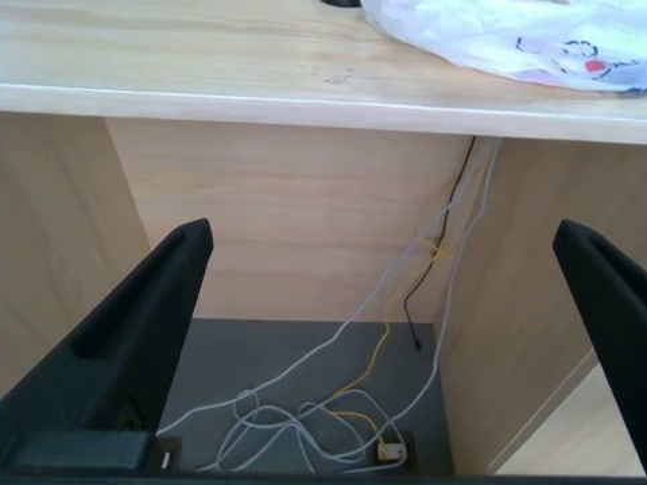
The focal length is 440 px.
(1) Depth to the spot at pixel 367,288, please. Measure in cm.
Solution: 114.6
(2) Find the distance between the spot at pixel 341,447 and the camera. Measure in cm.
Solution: 102.9
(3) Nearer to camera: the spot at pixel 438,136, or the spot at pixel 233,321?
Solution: spot at pixel 438,136
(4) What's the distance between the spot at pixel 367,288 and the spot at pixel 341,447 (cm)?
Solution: 38.8
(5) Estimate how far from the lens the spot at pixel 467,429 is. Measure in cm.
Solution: 93.1
